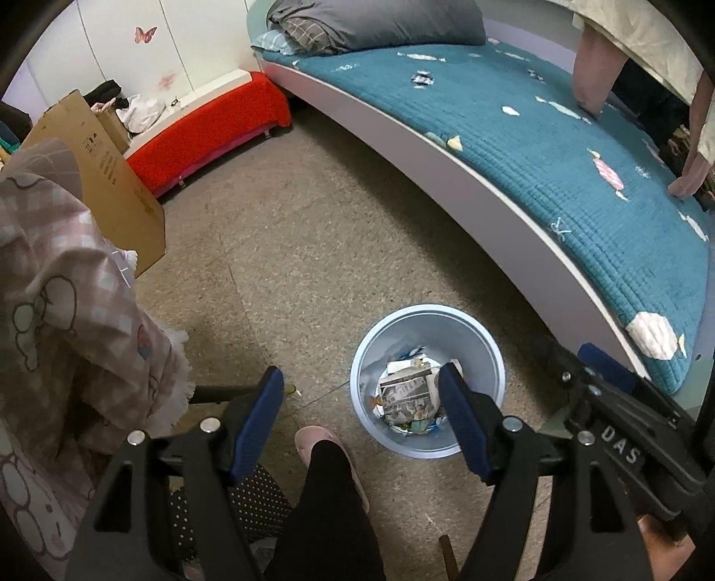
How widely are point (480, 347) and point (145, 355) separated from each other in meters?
0.463

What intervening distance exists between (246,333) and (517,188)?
738 millimetres

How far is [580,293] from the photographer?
0.959 ft

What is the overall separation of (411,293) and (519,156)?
1.517ft

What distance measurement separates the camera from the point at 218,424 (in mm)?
71

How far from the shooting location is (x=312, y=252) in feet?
2.734

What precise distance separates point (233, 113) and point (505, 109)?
1.094 meters

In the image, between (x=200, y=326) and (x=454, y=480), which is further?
(x=200, y=326)

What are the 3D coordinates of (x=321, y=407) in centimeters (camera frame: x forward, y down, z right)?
(63.7, 26.8, -9.4)

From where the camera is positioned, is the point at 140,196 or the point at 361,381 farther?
the point at 140,196

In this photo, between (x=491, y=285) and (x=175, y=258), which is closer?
(x=491, y=285)

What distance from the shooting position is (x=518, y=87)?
1.679ft

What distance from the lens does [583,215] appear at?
28.9cm

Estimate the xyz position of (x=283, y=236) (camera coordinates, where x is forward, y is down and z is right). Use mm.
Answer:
(874, -208, -255)

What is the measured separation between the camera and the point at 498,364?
38.7cm

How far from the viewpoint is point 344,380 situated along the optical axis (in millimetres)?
661

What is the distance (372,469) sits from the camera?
0.561 metres

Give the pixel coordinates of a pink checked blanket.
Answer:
[67,291]

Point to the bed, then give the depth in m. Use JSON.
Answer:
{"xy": [505, 210], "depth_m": 0.361}
